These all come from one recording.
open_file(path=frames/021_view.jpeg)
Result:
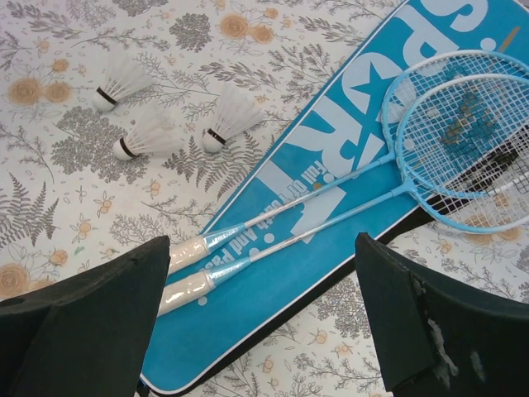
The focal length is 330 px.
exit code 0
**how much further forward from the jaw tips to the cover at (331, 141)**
Roughly 0.245 meters.

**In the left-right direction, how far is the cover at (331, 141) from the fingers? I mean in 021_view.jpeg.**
Right by 0.085 meters.

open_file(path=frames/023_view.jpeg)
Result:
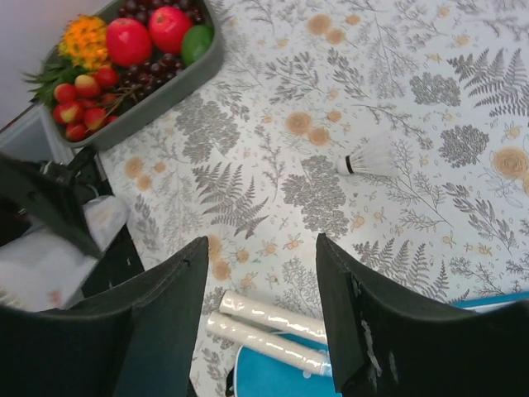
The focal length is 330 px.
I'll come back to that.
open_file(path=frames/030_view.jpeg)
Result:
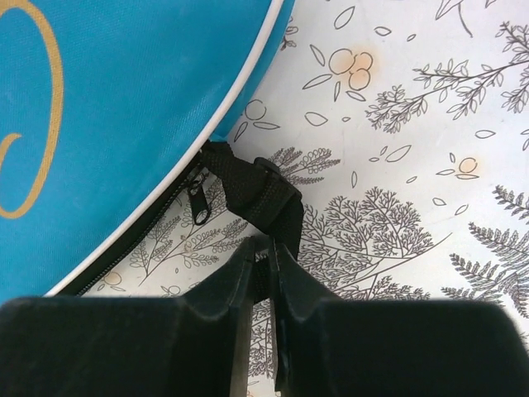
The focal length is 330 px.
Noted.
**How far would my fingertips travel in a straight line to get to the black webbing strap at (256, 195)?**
Roughly 0.032 meters.

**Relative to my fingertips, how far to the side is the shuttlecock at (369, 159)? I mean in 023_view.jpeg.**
Right by 0.147 meters.

